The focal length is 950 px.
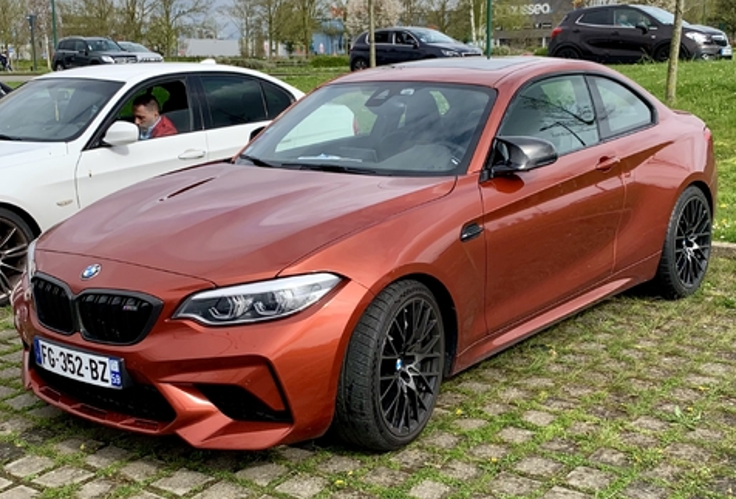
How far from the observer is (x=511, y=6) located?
219 feet

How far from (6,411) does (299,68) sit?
30.4m

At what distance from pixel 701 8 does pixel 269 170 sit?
63.1m

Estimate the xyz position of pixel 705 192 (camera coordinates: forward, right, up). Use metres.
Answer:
(6.53, 2.33, 0.39)

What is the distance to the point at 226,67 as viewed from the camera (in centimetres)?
807

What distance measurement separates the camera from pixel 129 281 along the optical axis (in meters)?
3.83

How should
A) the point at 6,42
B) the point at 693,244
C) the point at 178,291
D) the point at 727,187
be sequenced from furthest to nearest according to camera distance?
the point at 6,42 > the point at 727,187 > the point at 693,244 > the point at 178,291

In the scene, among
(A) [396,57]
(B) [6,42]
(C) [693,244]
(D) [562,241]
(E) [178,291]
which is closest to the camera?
(E) [178,291]

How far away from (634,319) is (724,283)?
3.94ft

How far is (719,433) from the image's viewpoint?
13.9 feet

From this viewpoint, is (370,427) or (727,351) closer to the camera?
(370,427)

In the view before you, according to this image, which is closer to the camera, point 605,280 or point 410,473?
point 410,473

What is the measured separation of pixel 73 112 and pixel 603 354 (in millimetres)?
4267

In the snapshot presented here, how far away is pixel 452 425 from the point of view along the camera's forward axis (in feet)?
14.4

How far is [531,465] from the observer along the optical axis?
12.9 feet

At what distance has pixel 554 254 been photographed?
5.00m

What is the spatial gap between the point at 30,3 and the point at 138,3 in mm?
6263

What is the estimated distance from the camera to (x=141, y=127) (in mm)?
7323

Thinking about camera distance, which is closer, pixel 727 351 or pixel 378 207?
pixel 378 207

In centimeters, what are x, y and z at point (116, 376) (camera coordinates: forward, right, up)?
(380, -101, -51)

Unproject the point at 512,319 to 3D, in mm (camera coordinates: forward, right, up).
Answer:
(4775, 729, -351)

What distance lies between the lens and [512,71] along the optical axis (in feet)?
17.1

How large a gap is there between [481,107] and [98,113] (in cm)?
335
